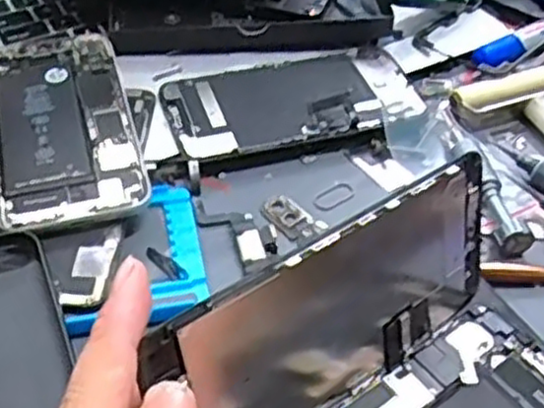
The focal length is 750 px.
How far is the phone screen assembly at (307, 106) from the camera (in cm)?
43.6
